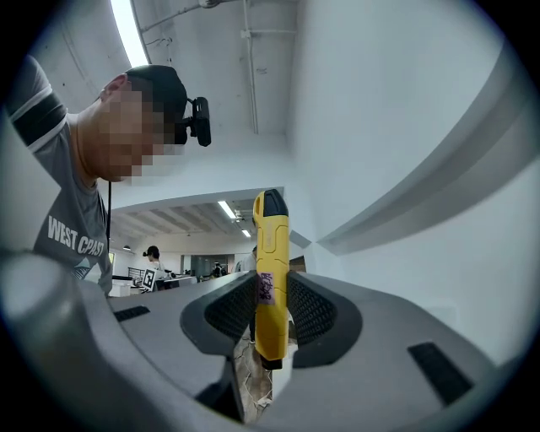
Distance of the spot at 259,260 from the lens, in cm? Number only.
11.0
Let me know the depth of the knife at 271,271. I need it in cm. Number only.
10.6
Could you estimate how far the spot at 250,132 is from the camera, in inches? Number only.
69.0
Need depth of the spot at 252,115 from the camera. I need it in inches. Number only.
60.3
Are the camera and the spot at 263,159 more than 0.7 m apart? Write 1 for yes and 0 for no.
1
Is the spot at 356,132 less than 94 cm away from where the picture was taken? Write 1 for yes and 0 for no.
1
